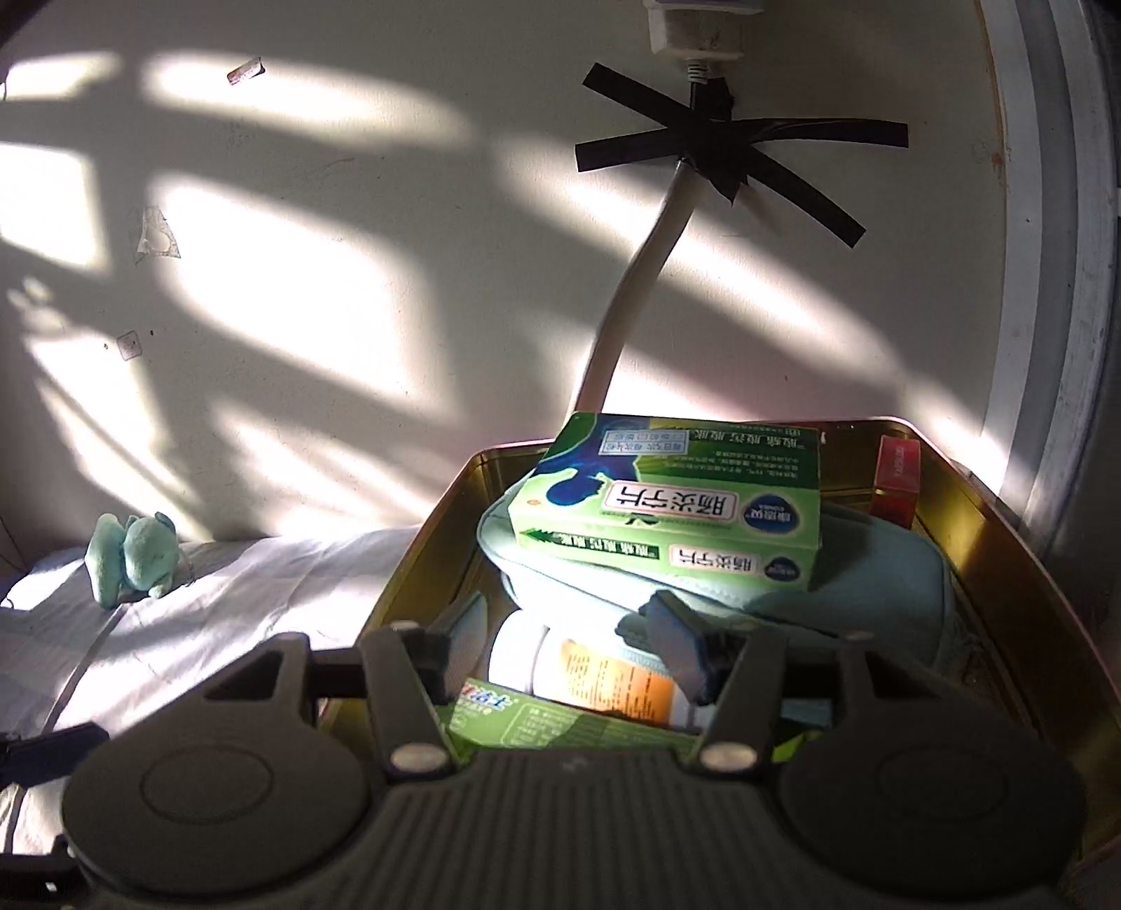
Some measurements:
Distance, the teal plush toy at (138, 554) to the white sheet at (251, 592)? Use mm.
139 millimetres

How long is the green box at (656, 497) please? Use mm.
123 millimetres

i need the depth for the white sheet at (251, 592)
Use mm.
356 millimetres

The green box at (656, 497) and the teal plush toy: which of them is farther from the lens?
the teal plush toy

